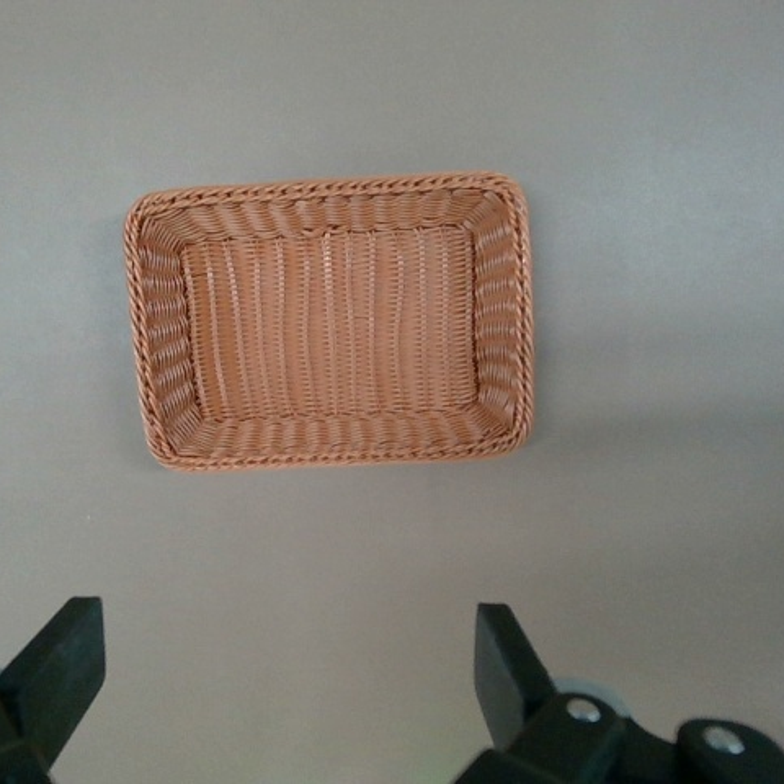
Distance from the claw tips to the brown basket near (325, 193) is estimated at 43.9 cm.
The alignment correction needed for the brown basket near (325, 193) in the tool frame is 0.6 cm to the right and 20.3 cm up.
